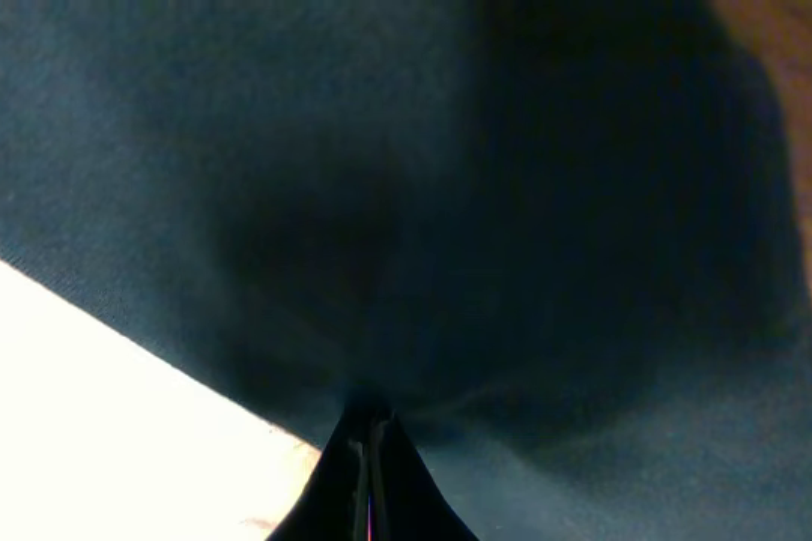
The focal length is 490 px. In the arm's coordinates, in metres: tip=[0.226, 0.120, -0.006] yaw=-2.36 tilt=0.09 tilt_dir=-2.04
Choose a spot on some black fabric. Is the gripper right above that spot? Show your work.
Black fabric: pixel (426, 202)
Where the gripper would land: (359, 415)
Error right in the picture: about 0.011 m
Error up in the picture: about 0.047 m
Picture right, in the arm's axes = (cos(yaw), sin(yaw)) = (cos(-2.36), sin(-2.36)) = (-0.710, -0.704)
Picture up, in the arm's axes = (-sin(yaw), cos(yaw)) = (0.704, -0.710)
Move = error right * picture right + error up * picture up = 0.011 * (-0.710, -0.704) + 0.047 * (0.704, -0.710) = (0.025, -0.041) m
Target = tip + move = (0.226, 0.120) + (0.025, -0.041) = (0.251, 0.079) m
Distance to move = sqrt(0.025^2 + (-0.041)^2) = 0.048 m
Lined up (within 0.02 m)? 0.048 >= 0.02, so no
